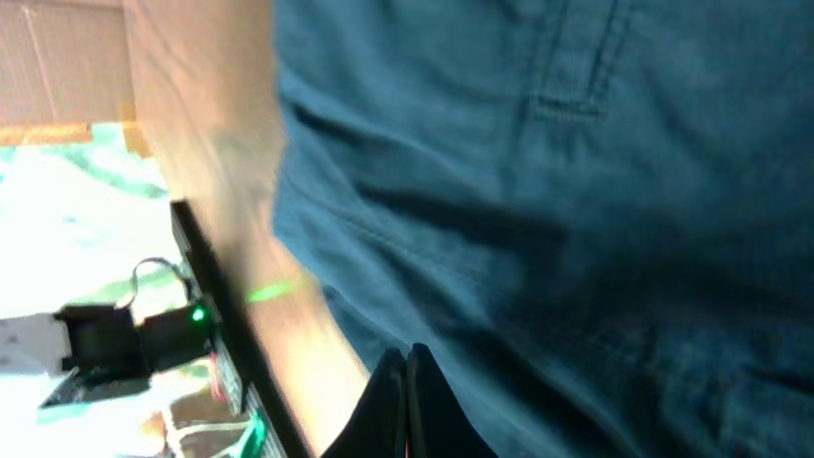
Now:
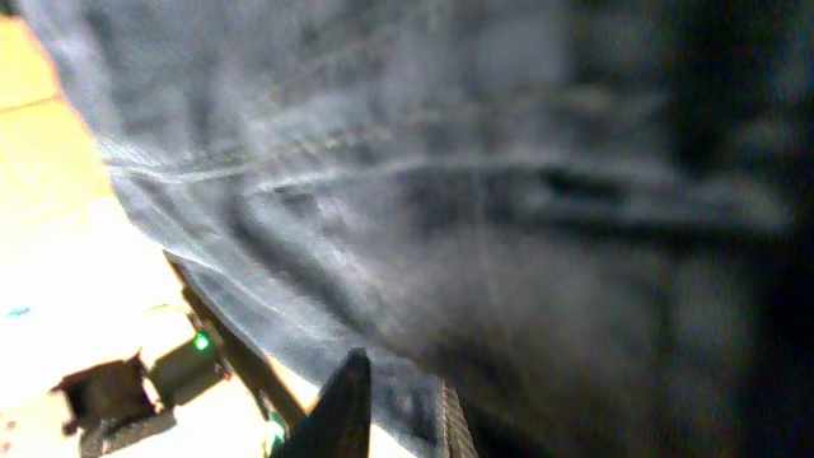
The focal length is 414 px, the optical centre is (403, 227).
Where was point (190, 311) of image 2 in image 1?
[190, 276]
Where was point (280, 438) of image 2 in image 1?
[256, 435]
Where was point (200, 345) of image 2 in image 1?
[196, 316]
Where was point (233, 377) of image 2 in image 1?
[220, 358]
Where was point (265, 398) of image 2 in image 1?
[252, 391]
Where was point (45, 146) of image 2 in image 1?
[73, 51]
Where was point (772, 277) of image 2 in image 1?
out of view
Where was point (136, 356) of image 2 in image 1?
[127, 307]
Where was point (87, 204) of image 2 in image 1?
[92, 120]
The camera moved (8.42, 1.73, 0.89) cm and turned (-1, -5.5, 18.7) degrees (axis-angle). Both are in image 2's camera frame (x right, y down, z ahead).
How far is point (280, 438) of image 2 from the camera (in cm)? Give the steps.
Match in image 1: (256, 435)
Lens distortion: small
Without the rotation = (256, 435) rotated by (1, 5.5, -18.7) degrees = (370, 451)
Shift in x = 370 - 280 = 90 px
Pixels from centre = 370 - 403 = -33 px
Depth = (focal length * move right - pixels from centre * move ahead) / shift = (414 * 8.42 - (-33) * 0.89) / 90 = (3485.88 - (-29.37)) / 90 = 3515.25 / 90 = 39.1 cm
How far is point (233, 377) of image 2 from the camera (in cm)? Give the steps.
Match in image 1: (220, 358)
Lens distortion: small
Without the rotation = (220, 358) rotated by (1, 5.5, -18.7) degrees = (314, 390)
Shift in x = 314 - 233 = 81 px
Pixels from centre = 314 - 403 = -89 px
Depth = (focal length * move right - pixels from centre * move ahead) / shift = (414 * 8.42 - (-89) * 0.89) / 81 = (3485.88 - (-79.21)) / 81 = 3565.09 / 81 = 44.0 cm
